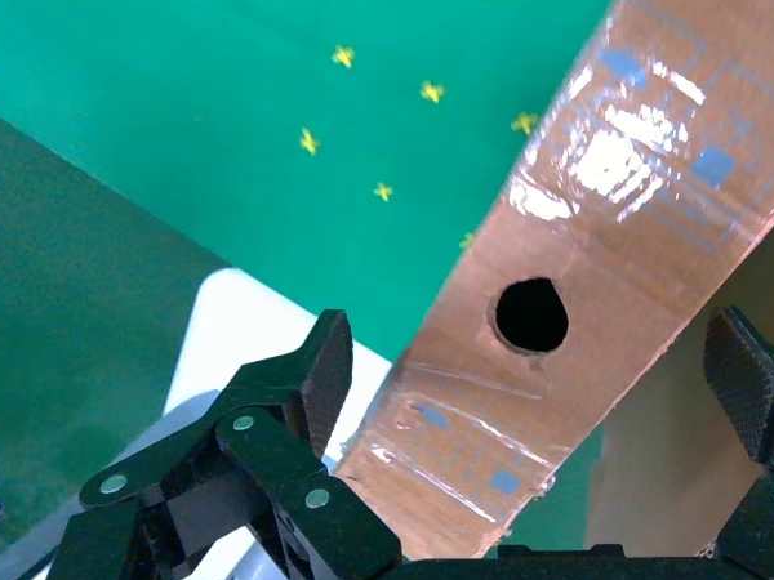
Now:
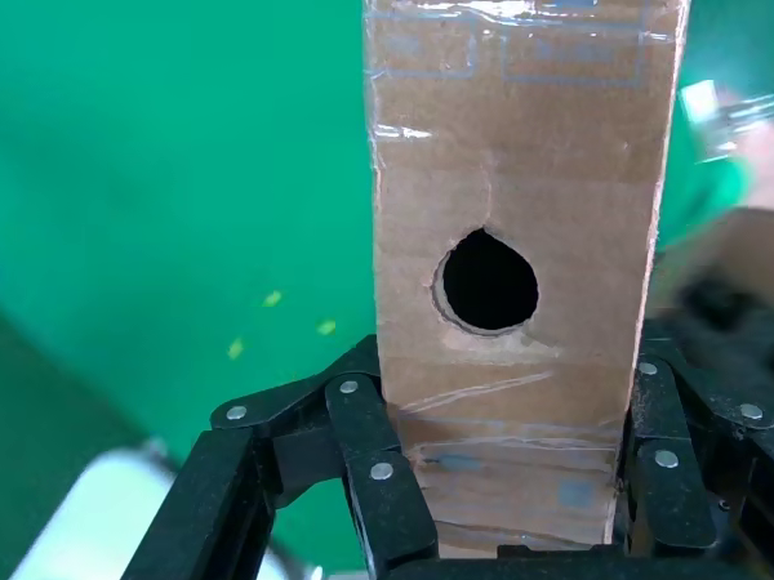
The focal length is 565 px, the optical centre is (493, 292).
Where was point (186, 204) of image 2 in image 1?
out of view
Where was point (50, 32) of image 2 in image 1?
out of view
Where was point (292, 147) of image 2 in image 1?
out of view
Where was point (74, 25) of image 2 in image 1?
out of view
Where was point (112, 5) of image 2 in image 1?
out of view
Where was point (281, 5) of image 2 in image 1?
out of view
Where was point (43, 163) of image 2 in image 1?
out of view
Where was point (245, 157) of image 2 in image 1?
out of view
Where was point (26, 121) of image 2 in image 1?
out of view
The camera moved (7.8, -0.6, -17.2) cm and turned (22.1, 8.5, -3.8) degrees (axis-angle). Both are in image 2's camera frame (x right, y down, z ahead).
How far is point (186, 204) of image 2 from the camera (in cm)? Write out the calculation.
Same point in image 1: out of view, so can't triangulate
Estimated depth ≈ 54.1 cm
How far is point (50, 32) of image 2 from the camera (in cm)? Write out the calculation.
Same point in image 1: out of view, so can't triangulate
Estimated depth ≈ 54.9 cm
